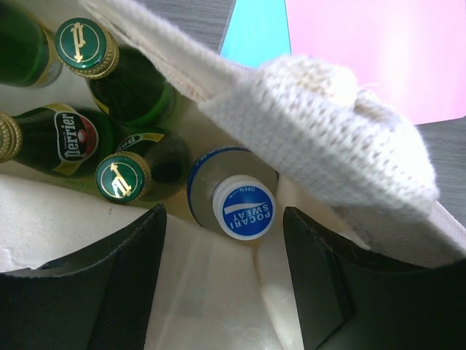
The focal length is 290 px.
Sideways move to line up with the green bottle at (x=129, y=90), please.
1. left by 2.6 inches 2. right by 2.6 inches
1.

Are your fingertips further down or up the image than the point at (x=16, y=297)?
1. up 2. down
1.

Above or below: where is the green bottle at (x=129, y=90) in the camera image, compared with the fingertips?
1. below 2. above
2.

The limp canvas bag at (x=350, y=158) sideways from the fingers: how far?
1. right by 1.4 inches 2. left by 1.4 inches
1.

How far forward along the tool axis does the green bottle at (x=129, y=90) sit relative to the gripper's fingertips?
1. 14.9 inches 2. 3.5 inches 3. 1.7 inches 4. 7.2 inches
2.

